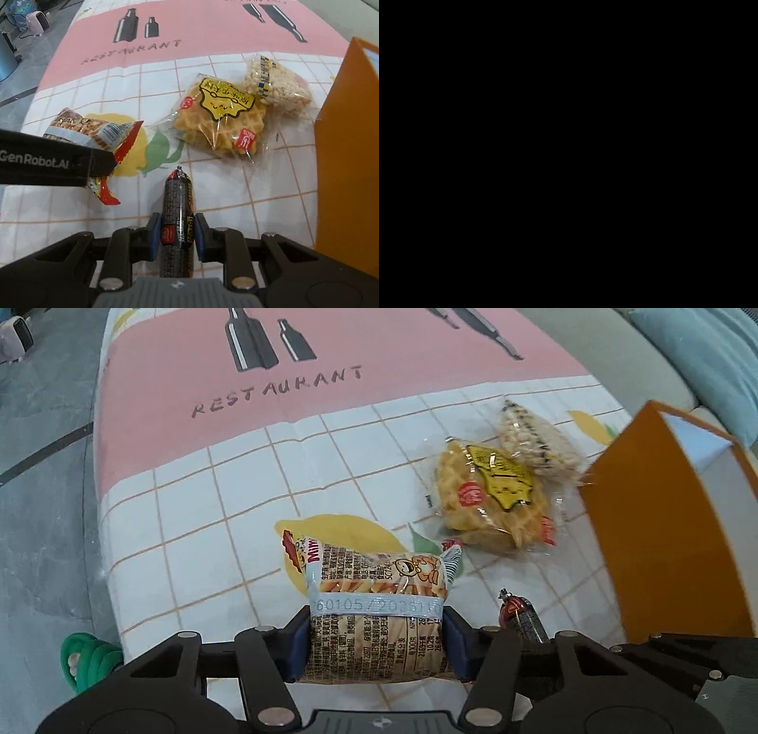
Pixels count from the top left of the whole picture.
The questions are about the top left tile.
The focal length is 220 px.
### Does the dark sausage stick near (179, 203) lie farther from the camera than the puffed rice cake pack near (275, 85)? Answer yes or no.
No.

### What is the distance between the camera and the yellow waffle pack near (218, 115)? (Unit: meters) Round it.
0.20 m.

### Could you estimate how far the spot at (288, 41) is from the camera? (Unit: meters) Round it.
0.32 m.

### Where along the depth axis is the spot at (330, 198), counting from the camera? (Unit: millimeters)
155 mm.

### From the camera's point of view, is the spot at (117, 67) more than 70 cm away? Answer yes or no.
No.

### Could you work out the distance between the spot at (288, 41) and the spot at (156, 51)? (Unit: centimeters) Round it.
22 cm.

